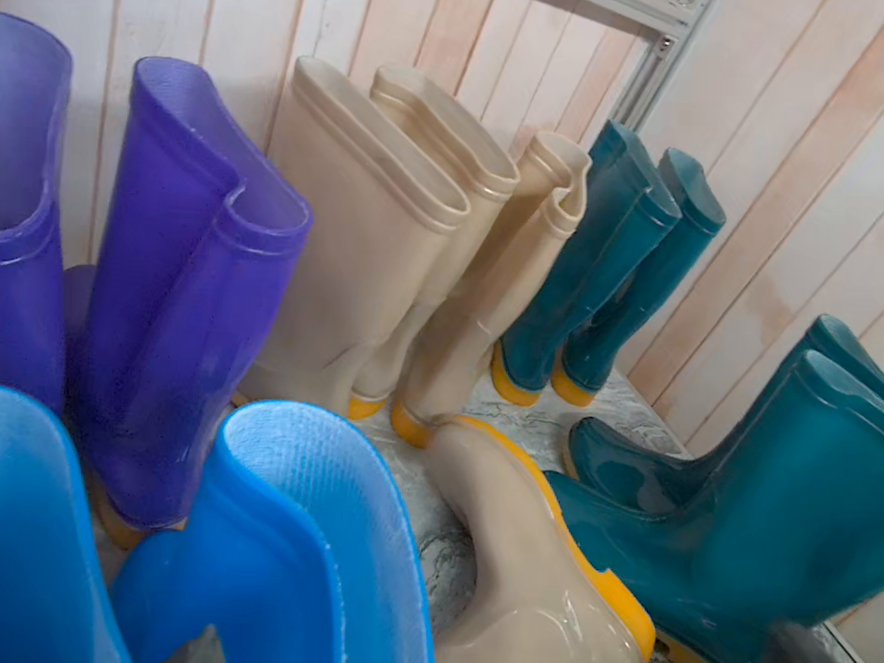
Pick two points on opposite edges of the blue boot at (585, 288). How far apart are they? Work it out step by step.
Real size ≈ 27.7 cm
Endpoints: (531, 404), (648, 157)
Size in the image = √((648 - 531)² + (404 - 157)²) = 273 px
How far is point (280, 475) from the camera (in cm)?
20.6
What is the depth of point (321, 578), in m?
0.188
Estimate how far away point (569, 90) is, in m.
0.812
